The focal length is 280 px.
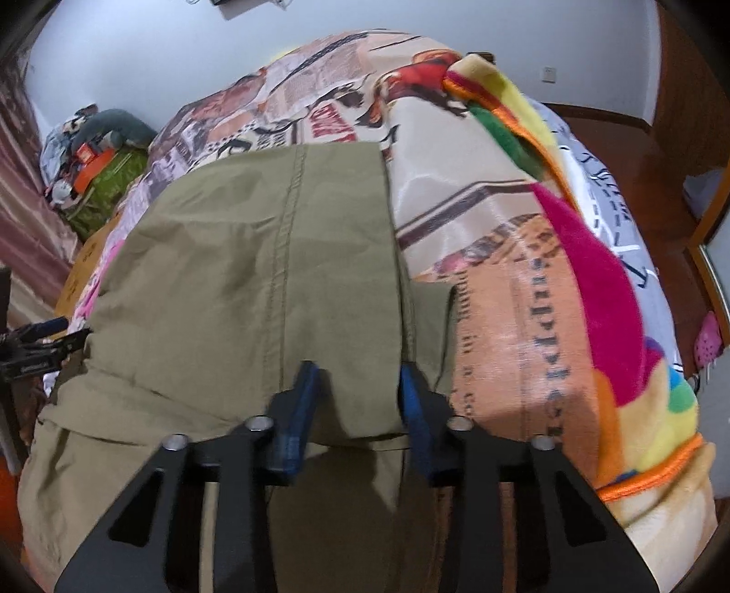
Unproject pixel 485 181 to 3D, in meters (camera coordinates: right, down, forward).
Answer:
(0.071, -0.068, 0.145)

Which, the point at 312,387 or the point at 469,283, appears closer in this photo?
the point at 312,387

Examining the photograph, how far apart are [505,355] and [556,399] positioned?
32 millimetres

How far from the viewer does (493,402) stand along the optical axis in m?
0.106

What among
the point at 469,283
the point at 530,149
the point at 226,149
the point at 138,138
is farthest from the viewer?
the point at 138,138

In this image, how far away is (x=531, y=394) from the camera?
0.322ft

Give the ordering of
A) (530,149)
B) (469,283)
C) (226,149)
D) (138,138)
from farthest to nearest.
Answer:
1. (138,138)
2. (226,149)
3. (530,149)
4. (469,283)

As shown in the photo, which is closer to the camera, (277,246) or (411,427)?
(411,427)

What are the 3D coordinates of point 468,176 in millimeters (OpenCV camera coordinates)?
(62, -71, 149)

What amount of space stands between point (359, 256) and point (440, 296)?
0.146ft

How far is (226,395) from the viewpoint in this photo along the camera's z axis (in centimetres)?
12.1

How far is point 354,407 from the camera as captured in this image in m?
0.107

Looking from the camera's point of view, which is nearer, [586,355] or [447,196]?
[586,355]

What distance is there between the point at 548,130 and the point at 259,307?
272 millimetres

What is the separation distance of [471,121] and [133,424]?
0.326 metres

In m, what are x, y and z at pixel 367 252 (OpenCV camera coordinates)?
(0.001, -0.022, 0.139)

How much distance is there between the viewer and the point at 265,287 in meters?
0.135

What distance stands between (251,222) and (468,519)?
0.171 metres

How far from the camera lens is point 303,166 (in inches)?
7.22

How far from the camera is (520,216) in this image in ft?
0.435

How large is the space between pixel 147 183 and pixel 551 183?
0.689 meters

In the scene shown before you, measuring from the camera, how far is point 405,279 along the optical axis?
13.9cm

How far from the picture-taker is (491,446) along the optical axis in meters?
0.064
